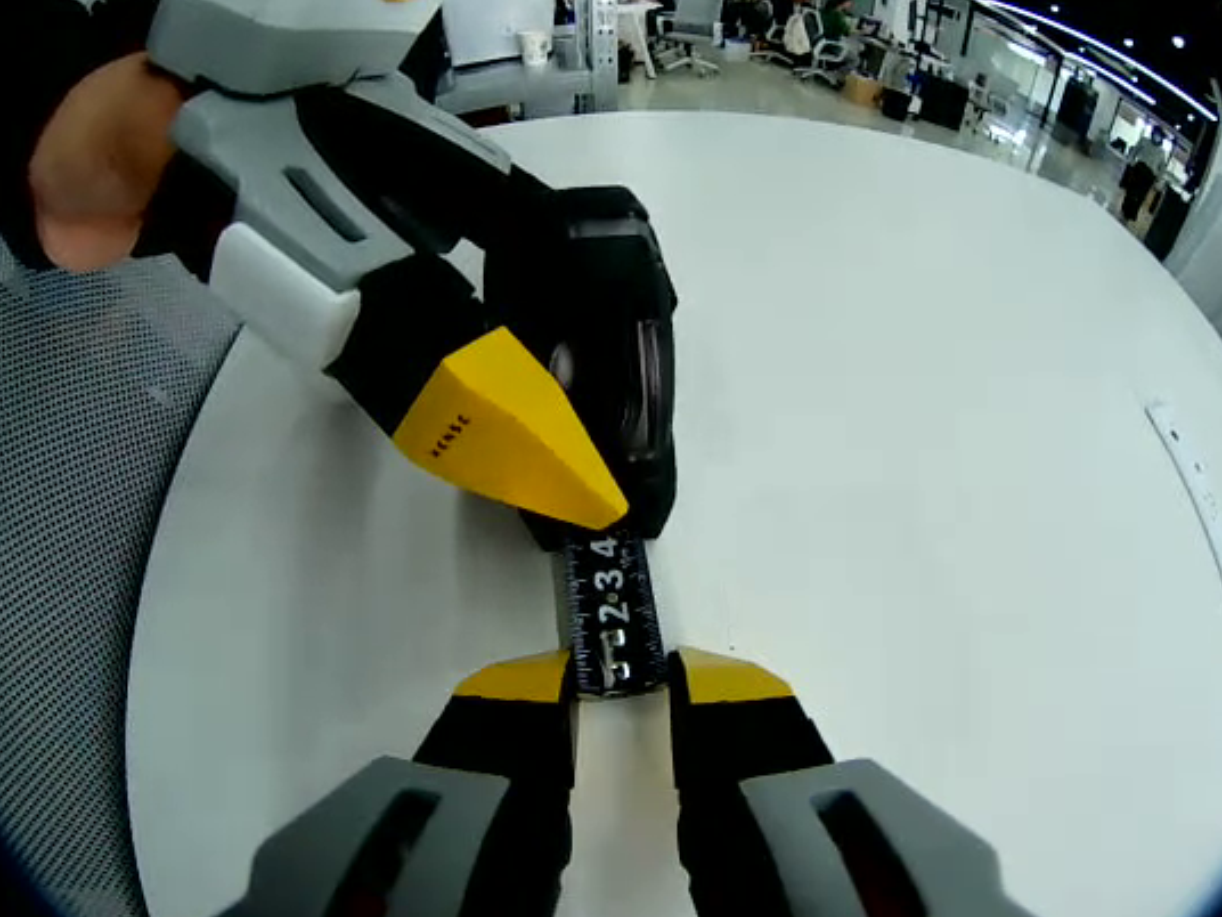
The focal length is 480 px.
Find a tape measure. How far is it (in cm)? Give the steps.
Pixel: (618, 651)
Edge pixels: (569, 620), (655, 607)
Size in the image = √((655 − 569)² + (620 − 607)²) = 87 px
Real size ≈ 2.2 cm
Distance = focal length × real size ÷ size in the image = 480 × 2.2 ÷ 87 = 12.1 cm
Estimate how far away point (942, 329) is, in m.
0.21
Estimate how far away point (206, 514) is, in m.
0.15
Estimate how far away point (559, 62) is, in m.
0.84
